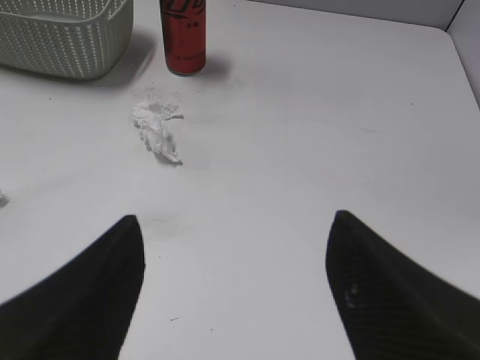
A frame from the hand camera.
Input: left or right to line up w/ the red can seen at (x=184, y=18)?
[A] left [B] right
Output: [A] left
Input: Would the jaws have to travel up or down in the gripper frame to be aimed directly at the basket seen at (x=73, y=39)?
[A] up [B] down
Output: [A] up
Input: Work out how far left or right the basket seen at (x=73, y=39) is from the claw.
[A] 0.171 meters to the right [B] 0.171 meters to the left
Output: [B] 0.171 meters to the left
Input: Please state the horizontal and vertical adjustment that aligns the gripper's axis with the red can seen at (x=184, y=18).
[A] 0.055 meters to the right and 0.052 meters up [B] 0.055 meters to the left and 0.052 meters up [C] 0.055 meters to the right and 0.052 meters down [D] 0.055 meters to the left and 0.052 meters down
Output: [B] 0.055 meters to the left and 0.052 meters up
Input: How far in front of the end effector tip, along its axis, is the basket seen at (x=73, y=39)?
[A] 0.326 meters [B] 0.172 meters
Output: [A] 0.326 meters
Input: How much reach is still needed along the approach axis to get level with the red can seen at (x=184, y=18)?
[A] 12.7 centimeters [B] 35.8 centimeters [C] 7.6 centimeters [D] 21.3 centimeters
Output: [B] 35.8 centimeters
